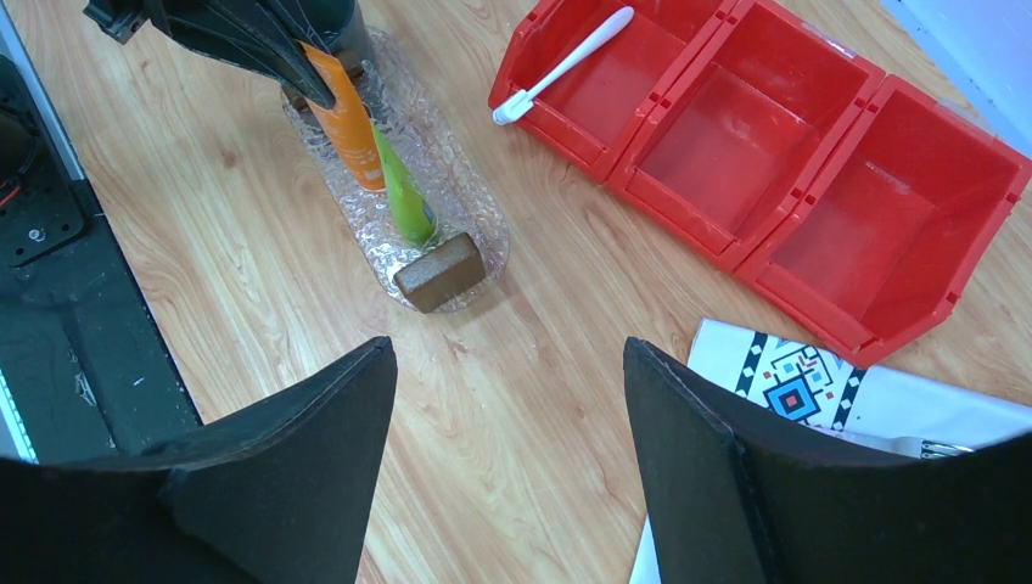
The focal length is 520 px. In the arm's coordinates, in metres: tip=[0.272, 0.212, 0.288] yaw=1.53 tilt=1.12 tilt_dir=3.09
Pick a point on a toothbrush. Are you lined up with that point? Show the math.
Toothbrush: at (517, 104)
Going straight down, the gripper lands at: (499, 394)
Offset right in the image ≈ 0.013 m
Offset up in the image ≈ 0.220 m
Image right, in the arm's axes = (cos(yaw), sin(yaw)) = (cos(1.53), sin(1.53)) = (0.041, 0.999)
Image up, in the arm's axes = (-sin(yaw), cos(yaw)) = (-0.999, 0.041)
Move = offset right * image right + offset up * image up = 0.013 * (0.041, 0.999) + 0.220 * (-0.999, 0.041) = (-0.219, 0.022) m
Target = tip + move = (0.272, 0.212) + (-0.219, 0.022) = (0.053, 0.234) m
Length of the move = sqrt((-0.219)^2 + 0.022^2) = 0.220 m
Lined up (within 0.02 m)? 0.220 >= 0.02, so no
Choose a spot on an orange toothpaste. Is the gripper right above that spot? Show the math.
Orange toothpaste: at (342, 121)
Going straight down, the gripper lands at: (499, 394)
Offset right in the image ≈ -0.088 m
Offset up in the image ≈ 0.144 m
Image right, in the arm's axes = (cos(yaw), sin(yaw)) = (cos(1.53), sin(1.53)) = (0.041, 0.999)
Image up, in the arm's axes = (-sin(yaw), cos(yaw)) = (-0.999, 0.041)
Move = offset right * image right + offset up * image up = -0.088 * (0.041, 0.999) + 0.144 * (-0.999, 0.041) = (-0.147, -0.082) m
Target = tip + move = (0.272, 0.212) + (-0.147, -0.082) = (0.125, 0.130) m
Length of the move = sqrt((-0.147)^2 + (-0.082)^2) = 0.168 m
Lined up (within 0.02 m)? 0.168 >= 0.02, so no
